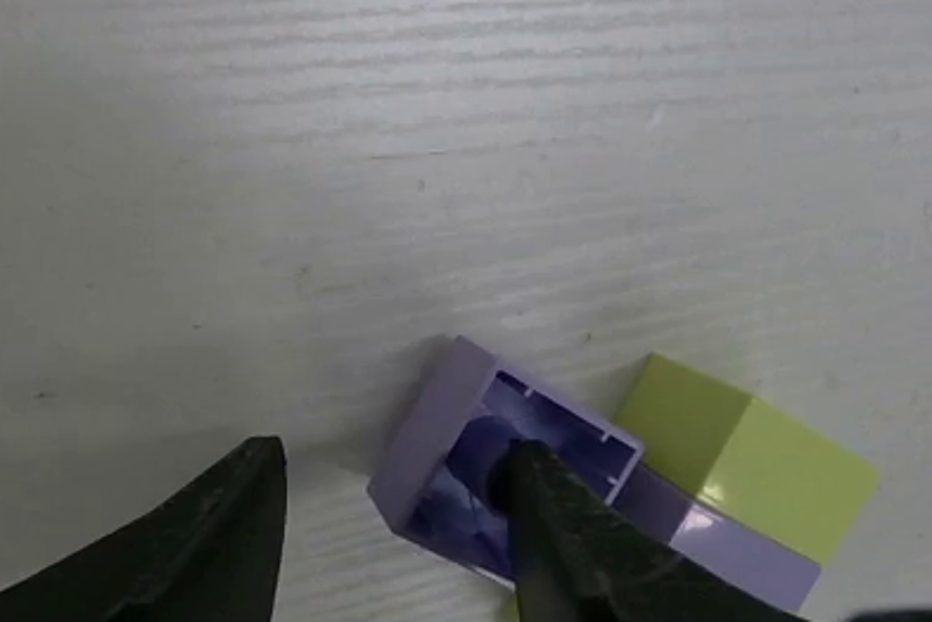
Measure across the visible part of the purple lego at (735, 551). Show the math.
Real span ≈ 3.6 cm
Edge pixels: (624, 489), (808, 593)
Span in the image = √((808 − 624)² + (593 − 489)²) = 211 px
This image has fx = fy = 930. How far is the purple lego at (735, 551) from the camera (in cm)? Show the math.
Depth = focal length × real span ÷ span in the image = 930 × 3.6 ÷ 211 = 15.9 cm
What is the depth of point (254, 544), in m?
0.115
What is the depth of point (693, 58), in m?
0.163
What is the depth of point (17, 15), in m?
0.131
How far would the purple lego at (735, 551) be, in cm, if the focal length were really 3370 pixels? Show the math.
Depth = focal length × real span ÷ span in the image = 3370 × 3.6 ÷ 211 = 57.5 cm
